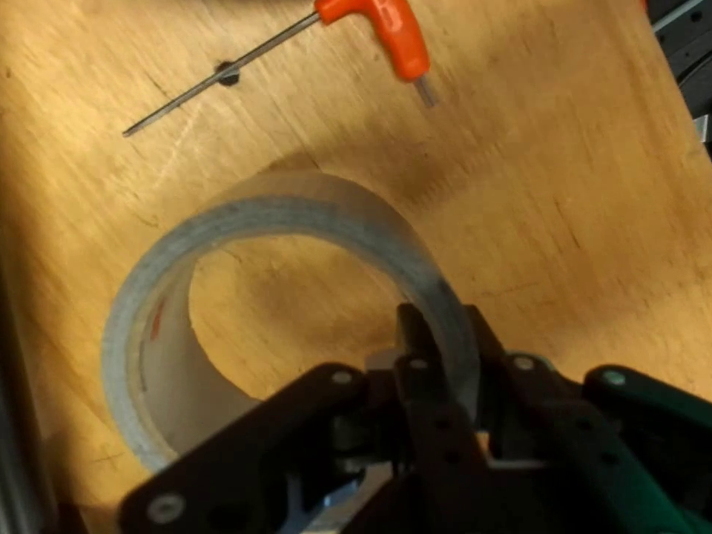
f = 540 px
- Is the spot at pixel (217, 218) more distant from the camera than 6cm?
- yes
- What is the distance between the spot at pixel (351, 272) and the spot at pixel (121, 457), measured point to point? Give it in centimeters. No need to be exact.
- 15cm
- which is deeper the spot at pixel (179, 235) or the spot at pixel (578, 279)
- the spot at pixel (578, 279)
- Judging by depth only, is the spot at pixel (27, 380) nearer to the viewer than the spot at pixel (688, 102)?
- yes
- Quick one: depth of the spot at pixel (121, 457)? Give it in centimeters. No need to be exact.
- 27cm
- Roughly how far is the spot at pixel (578, 279) from the spot at pixel (27, 380) in the actual scene? Give it in centimeters. No need to be exact.
- 24cm
- depth from camera for the spot at pixel (351, 272)
Give it in centimeters. No need to be exact.
- 24cm
